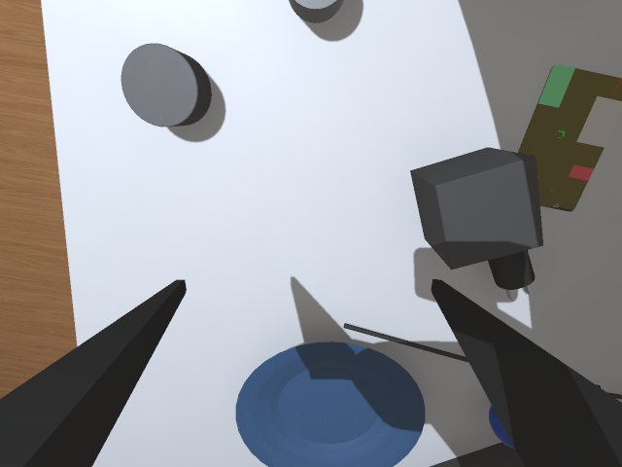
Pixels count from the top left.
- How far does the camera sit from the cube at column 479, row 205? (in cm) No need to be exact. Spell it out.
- eighteen centimetres
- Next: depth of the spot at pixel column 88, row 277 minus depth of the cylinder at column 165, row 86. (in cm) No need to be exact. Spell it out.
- seven centimetres
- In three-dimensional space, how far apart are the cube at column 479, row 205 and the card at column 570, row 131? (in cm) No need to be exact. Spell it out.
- ten centimetres
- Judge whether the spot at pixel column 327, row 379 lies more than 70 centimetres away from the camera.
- no
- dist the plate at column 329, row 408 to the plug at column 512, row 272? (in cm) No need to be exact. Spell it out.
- nineteen centimetres
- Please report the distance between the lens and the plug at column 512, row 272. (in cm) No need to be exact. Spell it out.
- twenty-two centimetres
